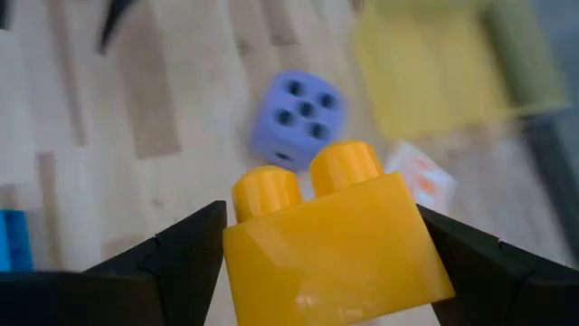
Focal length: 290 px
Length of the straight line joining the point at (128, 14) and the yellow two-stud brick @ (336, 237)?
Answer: As the crow flies, the point at (128, 14) to the yellow two-stud brick @ (336, 237) is 37.6cm.
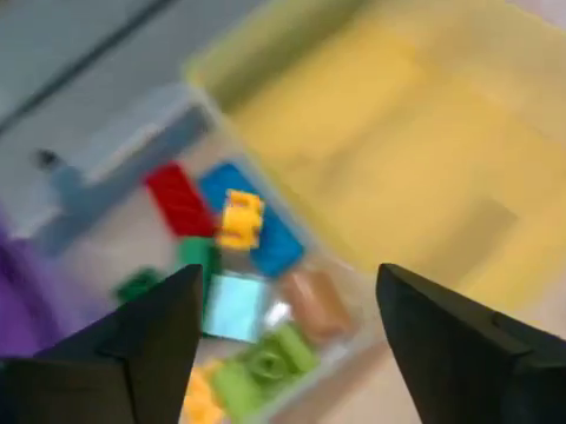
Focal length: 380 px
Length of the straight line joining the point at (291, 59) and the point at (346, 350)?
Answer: As the crow flies, the point at (291, 59) to the point at (346, 350) is 24.3cm.
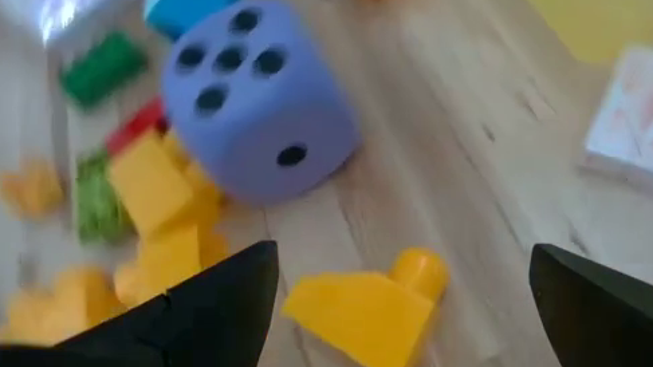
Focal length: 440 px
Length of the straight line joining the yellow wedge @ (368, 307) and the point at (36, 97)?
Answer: As the crow flies, the yellow wedge @ (368, 307) to the point at (36, 97) is 34.5cm.
